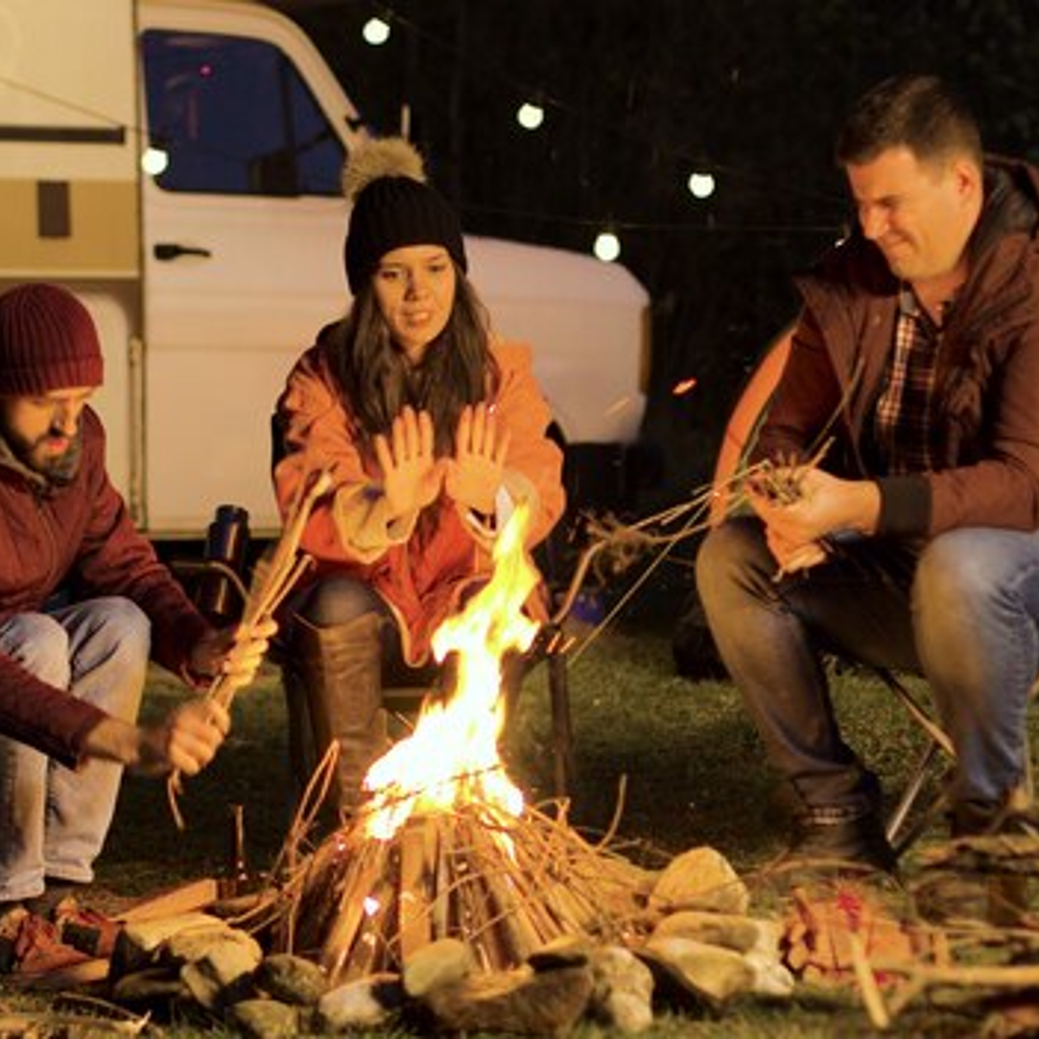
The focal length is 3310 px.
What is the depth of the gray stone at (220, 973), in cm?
468.8
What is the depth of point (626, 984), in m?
4.504
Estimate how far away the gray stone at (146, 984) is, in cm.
476.2
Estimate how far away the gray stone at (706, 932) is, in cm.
470.7
